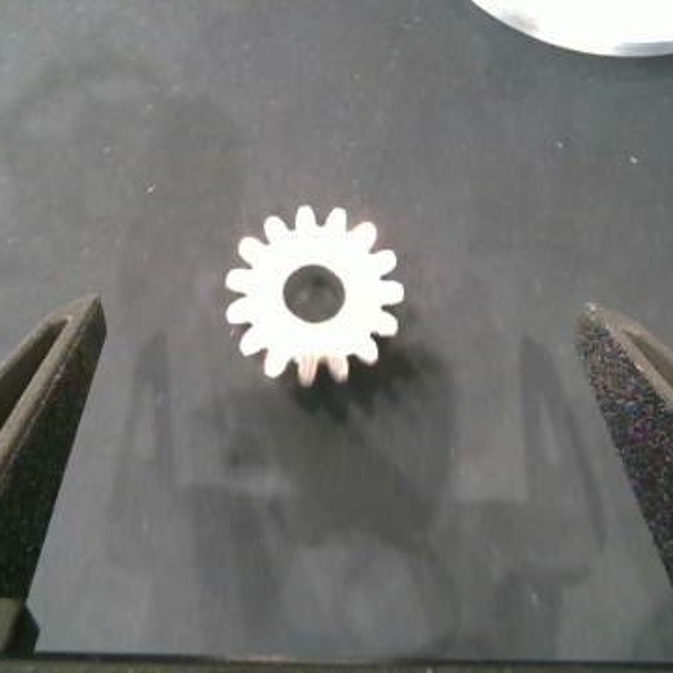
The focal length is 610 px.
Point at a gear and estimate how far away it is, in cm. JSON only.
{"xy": [320, 253], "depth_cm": 14.5}
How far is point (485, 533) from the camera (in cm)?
16.6
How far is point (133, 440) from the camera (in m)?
0.168
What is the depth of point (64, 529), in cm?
16.7
